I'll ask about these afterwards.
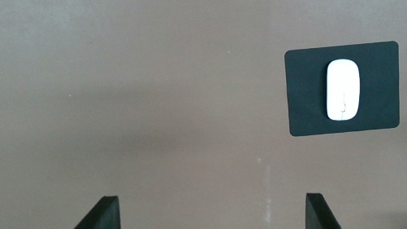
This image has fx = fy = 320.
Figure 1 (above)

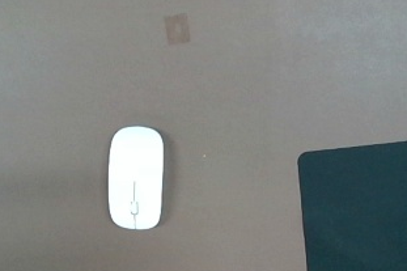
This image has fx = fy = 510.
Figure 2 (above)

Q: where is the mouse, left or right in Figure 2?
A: Left.
